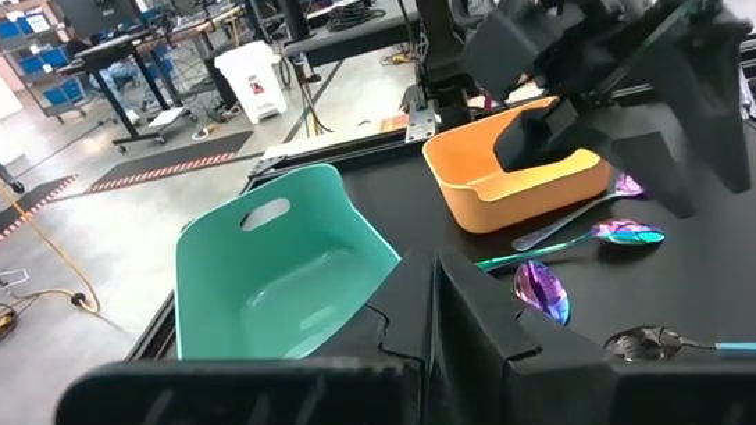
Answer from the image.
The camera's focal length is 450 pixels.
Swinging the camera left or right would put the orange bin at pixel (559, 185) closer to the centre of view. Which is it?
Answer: right
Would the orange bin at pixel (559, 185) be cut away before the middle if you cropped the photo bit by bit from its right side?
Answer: yes
